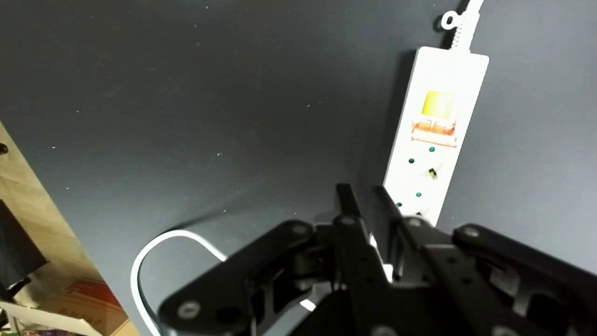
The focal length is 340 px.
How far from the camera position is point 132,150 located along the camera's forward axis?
1.291 feet

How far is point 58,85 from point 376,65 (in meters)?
0.36

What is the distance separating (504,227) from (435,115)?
0.426 feet

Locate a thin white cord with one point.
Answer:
(135, 276)

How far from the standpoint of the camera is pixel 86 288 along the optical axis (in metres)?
1.60

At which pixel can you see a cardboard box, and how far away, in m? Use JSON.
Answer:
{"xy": [89, 308], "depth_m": 1.461}

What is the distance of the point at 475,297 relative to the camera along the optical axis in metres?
0.08

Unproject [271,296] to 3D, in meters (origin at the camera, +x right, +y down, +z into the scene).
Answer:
(-0.009, 0.040, 0.108)

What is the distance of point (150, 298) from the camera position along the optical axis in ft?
1.49

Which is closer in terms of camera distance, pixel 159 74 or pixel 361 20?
pixel 361 20

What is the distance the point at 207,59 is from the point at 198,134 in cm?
7.9

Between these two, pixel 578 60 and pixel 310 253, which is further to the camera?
pixel 578 60

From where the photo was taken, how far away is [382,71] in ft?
0.99

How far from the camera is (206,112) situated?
1.169 feet

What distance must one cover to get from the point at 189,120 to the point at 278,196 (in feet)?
0.41

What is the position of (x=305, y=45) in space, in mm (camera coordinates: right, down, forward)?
(4, -113, 311)

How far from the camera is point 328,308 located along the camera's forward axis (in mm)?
88

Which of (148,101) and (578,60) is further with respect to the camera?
(148,101)

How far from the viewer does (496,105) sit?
11.27 inches
